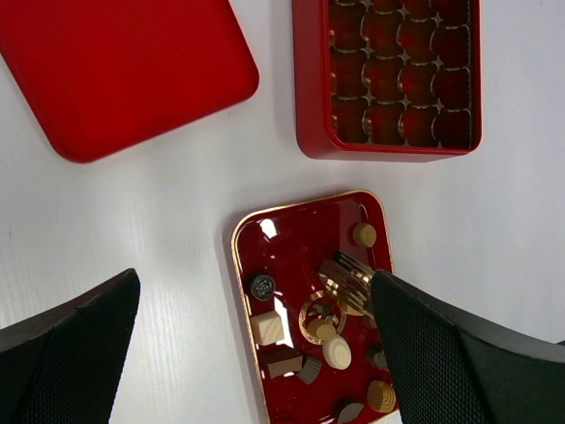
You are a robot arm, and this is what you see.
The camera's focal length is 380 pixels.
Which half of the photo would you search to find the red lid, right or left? left
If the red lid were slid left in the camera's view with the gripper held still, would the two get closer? no
